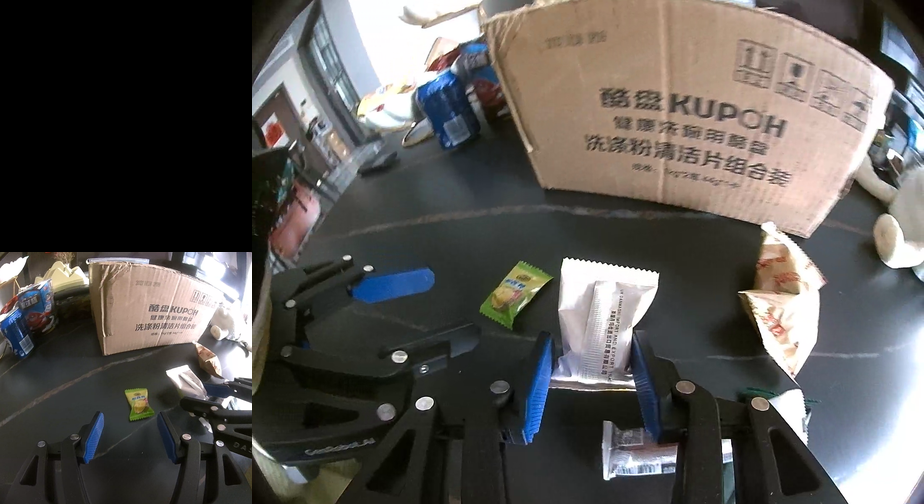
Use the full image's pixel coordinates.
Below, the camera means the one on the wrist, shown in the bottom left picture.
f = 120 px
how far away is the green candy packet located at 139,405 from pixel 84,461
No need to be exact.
98 mm
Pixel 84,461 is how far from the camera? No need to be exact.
59 mm
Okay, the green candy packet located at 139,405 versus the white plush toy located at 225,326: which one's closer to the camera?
the green candy packet
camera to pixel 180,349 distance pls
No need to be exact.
232 mm
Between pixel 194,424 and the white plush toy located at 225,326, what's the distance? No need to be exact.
370 mm
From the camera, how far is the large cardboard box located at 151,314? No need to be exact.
153 mm
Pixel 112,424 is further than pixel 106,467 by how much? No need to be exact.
31 mm
